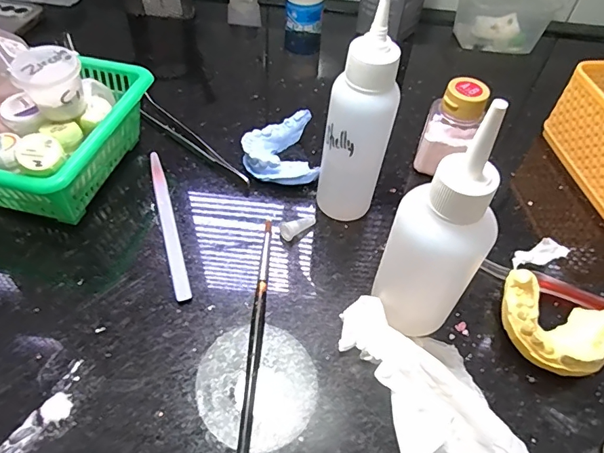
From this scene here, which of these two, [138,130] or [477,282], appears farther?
[138,130]

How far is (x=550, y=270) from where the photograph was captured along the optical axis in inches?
11.66

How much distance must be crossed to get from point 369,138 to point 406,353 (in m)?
0.125

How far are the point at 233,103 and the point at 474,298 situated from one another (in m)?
0.488

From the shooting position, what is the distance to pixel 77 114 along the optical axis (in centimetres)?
29.2

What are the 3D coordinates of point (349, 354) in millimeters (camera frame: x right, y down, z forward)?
(27, 74, 253)

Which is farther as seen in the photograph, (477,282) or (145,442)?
(477,282)

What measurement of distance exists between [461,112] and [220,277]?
200 millimetres

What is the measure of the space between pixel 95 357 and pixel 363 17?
1.476 feet

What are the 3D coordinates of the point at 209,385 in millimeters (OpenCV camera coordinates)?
(-50, 85, 236)

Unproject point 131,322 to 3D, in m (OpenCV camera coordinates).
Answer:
(-0.100, 0.056, 0.258)

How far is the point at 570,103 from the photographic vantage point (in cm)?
35.7

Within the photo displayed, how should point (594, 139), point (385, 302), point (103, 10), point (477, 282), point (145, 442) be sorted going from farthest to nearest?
point (103, 10) > point (594, 139) > point (477, 282) > point (385, 302) > point (145, 442)

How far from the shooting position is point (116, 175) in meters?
0.332

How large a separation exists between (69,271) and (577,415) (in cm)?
30.5

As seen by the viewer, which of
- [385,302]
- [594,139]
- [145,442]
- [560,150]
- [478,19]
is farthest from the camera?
[478,19]

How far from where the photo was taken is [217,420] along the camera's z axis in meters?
0.226

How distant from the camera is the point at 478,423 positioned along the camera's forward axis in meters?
0.224

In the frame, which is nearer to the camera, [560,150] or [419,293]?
[419,293]

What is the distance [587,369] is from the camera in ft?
0.767

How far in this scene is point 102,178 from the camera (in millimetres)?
316

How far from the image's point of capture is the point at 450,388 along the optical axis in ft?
0.765

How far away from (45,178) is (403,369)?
22.4 centimetres
